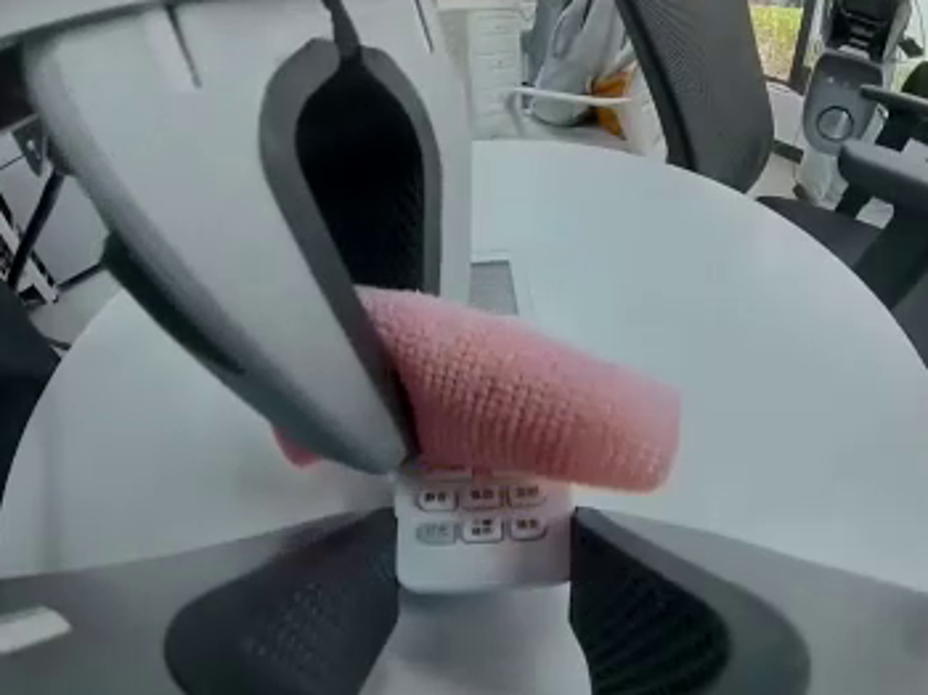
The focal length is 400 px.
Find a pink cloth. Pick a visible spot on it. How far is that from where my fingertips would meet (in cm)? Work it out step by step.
Where the fingertips would meet: at (464, 506), depth ~ 10.7 cm
Pink cloth: at (507, 399), depth ~ 9.3 cm
Forward = object depth - fingertip depth = 9.3 - 10.7 = -1.4 cm
Right of the fingertips ~ 1.1 cm
Down from the fingertips ~ -3.4 cm
Total distance = sqrt(forward**2 + right**2 + down**2) = sqrt((-1.4)**2 + 1.1**2 + (-3.4)**2) = 3.8 cm
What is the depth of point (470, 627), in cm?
9.9
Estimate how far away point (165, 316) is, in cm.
6.1
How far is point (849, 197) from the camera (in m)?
0.660
